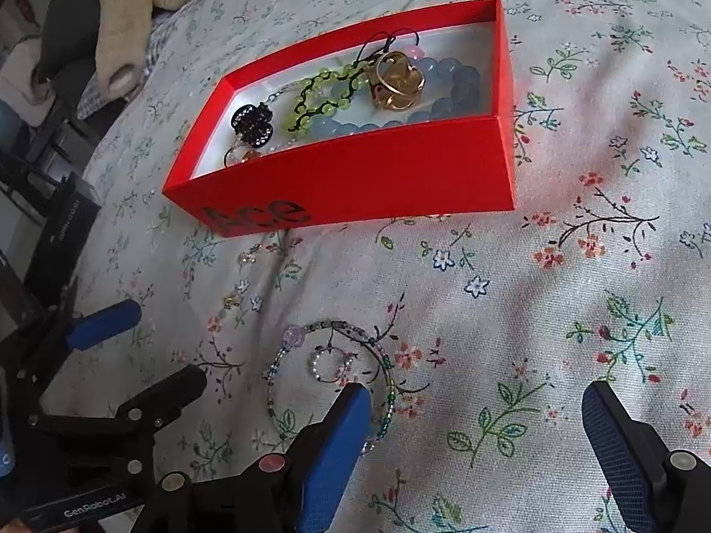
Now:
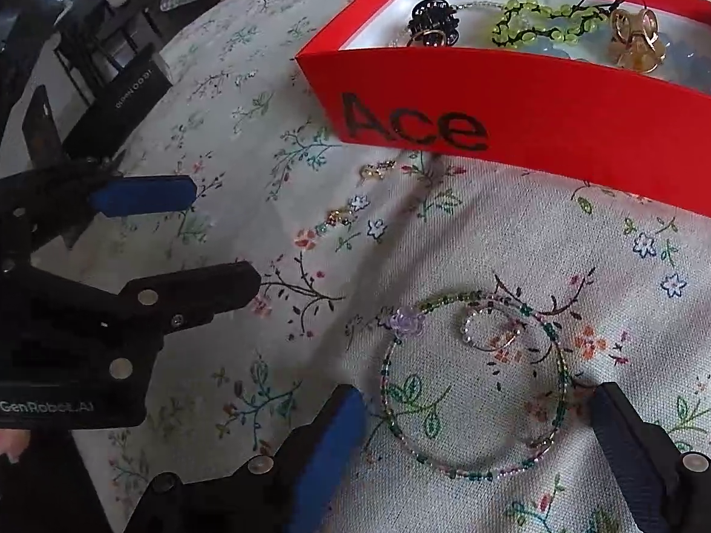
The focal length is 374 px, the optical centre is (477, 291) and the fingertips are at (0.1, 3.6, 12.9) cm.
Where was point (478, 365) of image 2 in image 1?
[328, 393]
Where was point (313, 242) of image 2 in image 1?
[220, 325]
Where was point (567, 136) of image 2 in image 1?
[352, 195]
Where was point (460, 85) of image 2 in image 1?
[264, 184]
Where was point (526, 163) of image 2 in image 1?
[343, 218]
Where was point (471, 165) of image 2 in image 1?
[306, 233]
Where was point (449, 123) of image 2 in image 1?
[277, 209]
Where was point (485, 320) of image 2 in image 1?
[327, 359]
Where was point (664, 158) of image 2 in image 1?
[428, 183]
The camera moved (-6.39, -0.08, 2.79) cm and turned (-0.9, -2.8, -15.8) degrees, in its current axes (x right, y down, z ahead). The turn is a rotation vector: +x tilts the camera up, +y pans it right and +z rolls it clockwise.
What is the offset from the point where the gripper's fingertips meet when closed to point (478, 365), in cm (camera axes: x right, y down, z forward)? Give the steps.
Match in image 1: (328, 393)
Lens distortion: too large to triangulate
Depth by eye ≈ 11.8 cm
Right of the camera = (x − centre x) × depth / focal length = (478 − 477) × 11.8 / 374 = 0.0 cm
Down from the camera = (y − centre y) × depth / focal length = (365 − 291) × 11.8 / 374 = 2.3 cm
Offset = (right, down, depth) − fingertips = (0.0, 2.3, 11.8) − (0.1, 3.6, 12.9) = (-0.1, -1.3, -1.1) cm
Would the fingertips close on that exact spot? maybe
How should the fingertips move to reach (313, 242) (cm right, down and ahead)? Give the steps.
Match in image 1: (220, 325)
Lens distortion: too large to triangulate
Depth by eye ≈ 15.1 cm
Right of the camera ≈ -7.2 cm
Down from the camera ≈ -2.1 cm
Offset = (right, down, depth) − fingertips = (-7.2, -2.1, 15.1) − (0.1, 3.6, 12.9) = (-7.3, -5.7, 2.2) cm
Would the fingertips close on that exact spot? no
